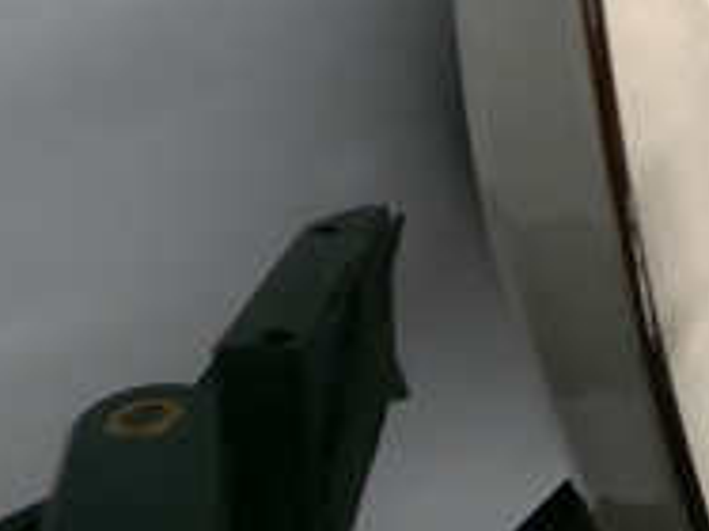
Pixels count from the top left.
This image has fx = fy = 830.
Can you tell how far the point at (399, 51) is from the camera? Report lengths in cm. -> 14.9
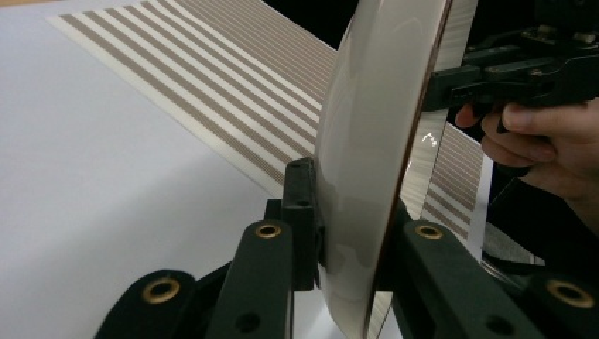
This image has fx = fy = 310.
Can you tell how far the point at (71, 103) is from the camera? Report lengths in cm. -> 24.4
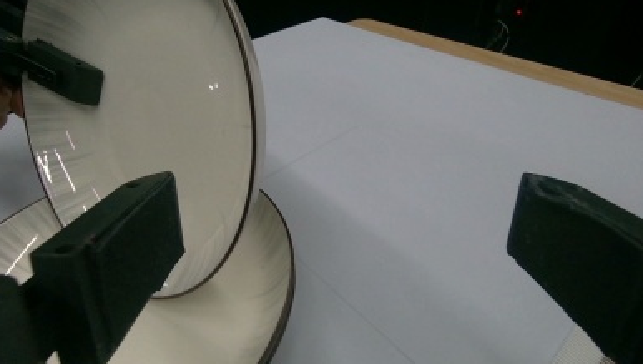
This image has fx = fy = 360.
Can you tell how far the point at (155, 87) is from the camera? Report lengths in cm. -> 18.8
